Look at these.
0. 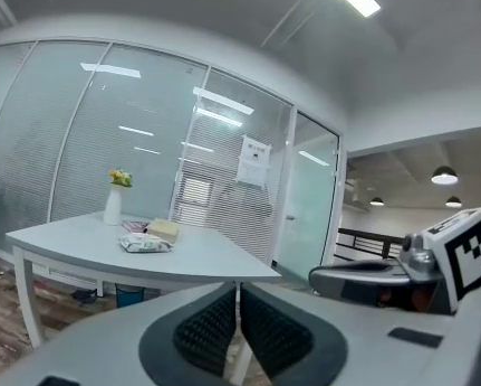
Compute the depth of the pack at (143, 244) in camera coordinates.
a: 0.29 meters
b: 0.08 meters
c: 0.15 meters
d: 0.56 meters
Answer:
d: 0.56 meters
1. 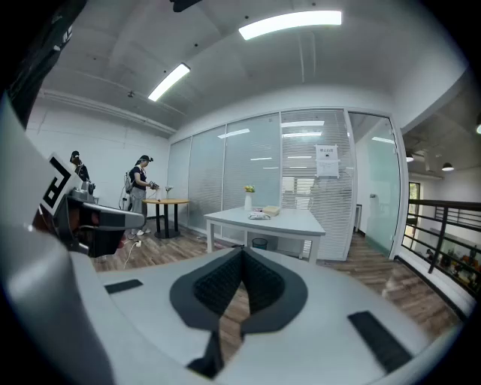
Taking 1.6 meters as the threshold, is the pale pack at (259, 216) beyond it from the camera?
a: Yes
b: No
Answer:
b: No
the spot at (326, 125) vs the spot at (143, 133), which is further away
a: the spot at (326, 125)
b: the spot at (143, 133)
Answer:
b: the spot at (143, 133)
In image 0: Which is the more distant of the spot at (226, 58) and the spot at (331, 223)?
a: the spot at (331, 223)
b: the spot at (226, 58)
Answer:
a: the spot at (331, 223)
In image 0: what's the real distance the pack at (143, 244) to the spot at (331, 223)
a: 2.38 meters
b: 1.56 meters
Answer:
a: 2.38 meters
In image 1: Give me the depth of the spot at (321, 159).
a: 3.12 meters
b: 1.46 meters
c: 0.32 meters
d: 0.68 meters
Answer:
b: 1.46 meters
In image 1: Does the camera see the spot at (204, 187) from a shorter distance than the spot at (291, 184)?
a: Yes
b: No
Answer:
b: No
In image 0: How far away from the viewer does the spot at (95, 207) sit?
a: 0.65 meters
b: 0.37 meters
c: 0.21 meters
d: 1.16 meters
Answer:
d: 1.16 meters
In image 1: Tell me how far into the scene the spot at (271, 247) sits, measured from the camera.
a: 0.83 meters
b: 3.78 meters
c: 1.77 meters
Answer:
c: 1.77 meters
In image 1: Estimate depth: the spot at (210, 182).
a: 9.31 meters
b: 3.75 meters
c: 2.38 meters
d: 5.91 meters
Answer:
c: 2.38 meters
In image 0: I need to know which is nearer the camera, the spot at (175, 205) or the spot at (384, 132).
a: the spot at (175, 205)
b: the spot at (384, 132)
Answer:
a: the spot at (175, 205)
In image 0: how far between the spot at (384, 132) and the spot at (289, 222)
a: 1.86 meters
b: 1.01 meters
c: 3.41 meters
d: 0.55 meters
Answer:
a: 1.86 meters
